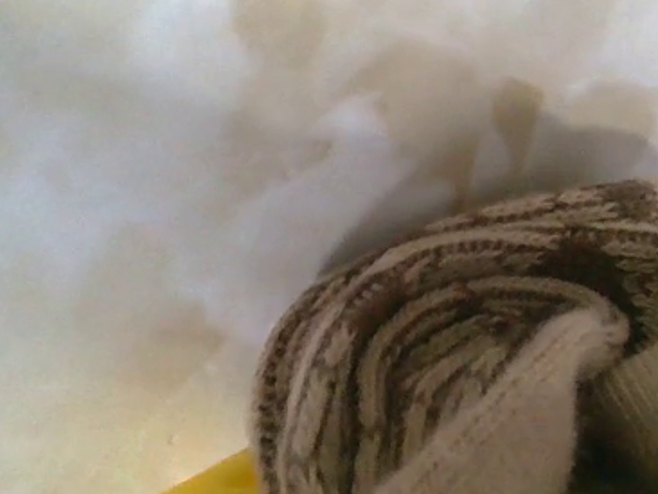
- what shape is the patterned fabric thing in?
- It's rolled or folded over into a rounded bundle with curved layers.
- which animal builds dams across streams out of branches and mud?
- The beaver
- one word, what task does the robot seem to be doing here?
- Grasping
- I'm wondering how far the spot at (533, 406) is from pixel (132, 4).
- Straight line: 1.9 inches.
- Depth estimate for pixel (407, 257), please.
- Roughly 3.3 inches.
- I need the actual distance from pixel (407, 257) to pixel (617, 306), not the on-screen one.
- Just about 1.0 inches.
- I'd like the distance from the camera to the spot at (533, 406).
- 2.6 inches or so.
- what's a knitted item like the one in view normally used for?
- Wearing to keep warm
